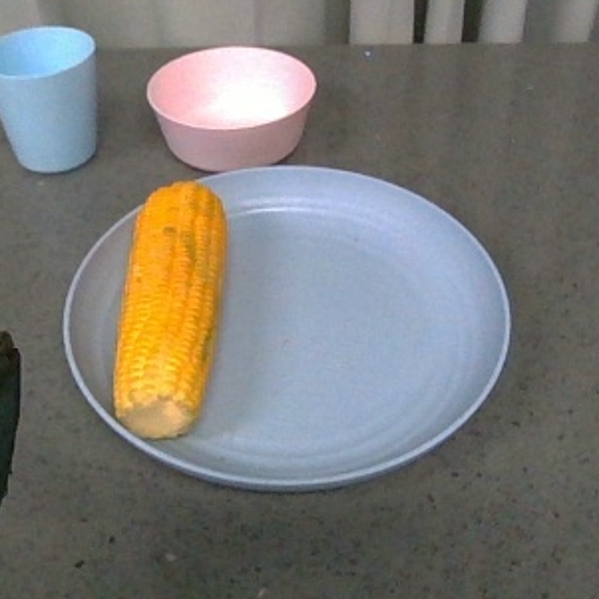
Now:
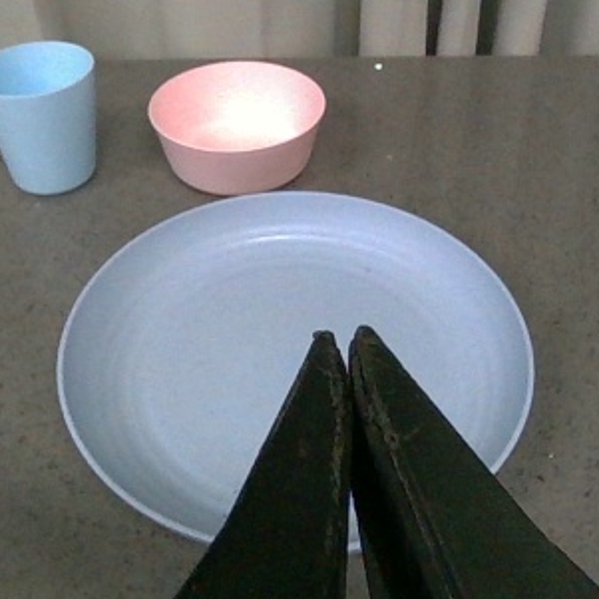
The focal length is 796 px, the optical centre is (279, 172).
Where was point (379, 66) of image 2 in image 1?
[368, 53]
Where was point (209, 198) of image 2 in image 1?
[205, 173]
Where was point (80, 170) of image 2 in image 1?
[82, 149]
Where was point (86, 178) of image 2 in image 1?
[87, 157]
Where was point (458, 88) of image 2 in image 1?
[444, 73]
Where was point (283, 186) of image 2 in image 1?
[276, 162]
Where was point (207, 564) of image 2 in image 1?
on the gripper
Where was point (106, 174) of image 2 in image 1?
[106, 154]
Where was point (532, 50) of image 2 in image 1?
[516, 38]
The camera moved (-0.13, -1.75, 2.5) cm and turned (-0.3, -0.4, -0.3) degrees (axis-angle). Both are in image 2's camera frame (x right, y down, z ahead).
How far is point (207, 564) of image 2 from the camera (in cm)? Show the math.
Same point in image 1: it moves with the camera, so can't triangulate
Depth by eye ≈ 6.3 cm
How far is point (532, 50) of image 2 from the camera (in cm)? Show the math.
Same point in image 1: (516, 38)
Lens distortion: small
With the camera's turn undone = (516, 38) rotated by (0.3, 0.4, 0.3) degrees = (523, 35)
Disparity in y = 35 − 50 = -15 px
Pixels from centre = 35 − 172 = -137 px
Depth = (focal length × move down − pixels from centre × move ahead) / disparity = (796 × (-1.75) − (-137) × 2.5) / (-15) = (-1393 − (-342.5)) / (-15) = -1050.5 / (-15) = 70.0 cm
